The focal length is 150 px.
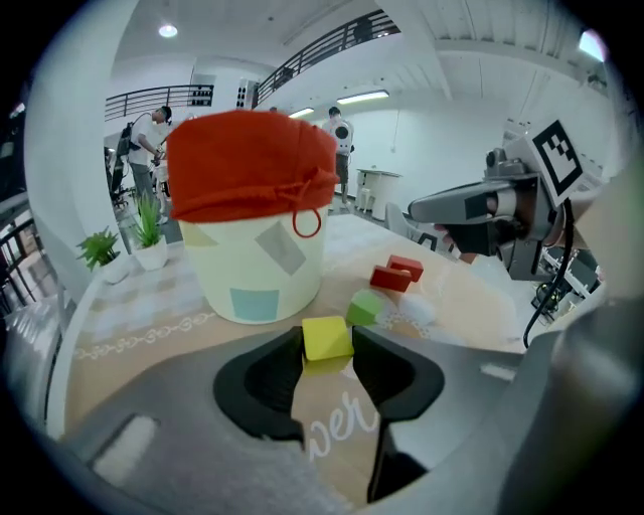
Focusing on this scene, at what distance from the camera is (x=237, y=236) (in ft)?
0.33

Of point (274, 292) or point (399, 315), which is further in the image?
point (399, 315)

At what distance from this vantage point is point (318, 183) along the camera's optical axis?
4.49 inches

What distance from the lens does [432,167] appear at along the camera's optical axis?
2.21m

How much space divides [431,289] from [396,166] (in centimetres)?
331.5

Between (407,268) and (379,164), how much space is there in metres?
3.48

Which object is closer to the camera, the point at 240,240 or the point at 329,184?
the point at 240,240

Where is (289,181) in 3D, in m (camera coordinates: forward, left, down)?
(0.100, 0.025, -0.050)

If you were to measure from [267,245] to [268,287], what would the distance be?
0.139 feet

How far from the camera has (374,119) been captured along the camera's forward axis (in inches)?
101.66

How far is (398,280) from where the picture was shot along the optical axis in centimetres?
22.2

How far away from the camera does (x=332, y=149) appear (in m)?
0.13

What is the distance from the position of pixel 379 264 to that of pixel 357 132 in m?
3.98

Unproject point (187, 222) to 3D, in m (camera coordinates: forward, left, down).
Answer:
(0.095, 0.108, -0.024)

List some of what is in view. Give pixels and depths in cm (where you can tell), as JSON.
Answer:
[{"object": "green block", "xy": [366, 307], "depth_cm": 15.8}, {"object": "yellow block", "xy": [327, 337]}, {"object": "orange-rimmed container", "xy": [256, 231], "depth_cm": 10.3}]

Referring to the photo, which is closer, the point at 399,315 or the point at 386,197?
the point at 399,315

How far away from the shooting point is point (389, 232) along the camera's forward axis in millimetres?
480

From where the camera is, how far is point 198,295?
0.17 m
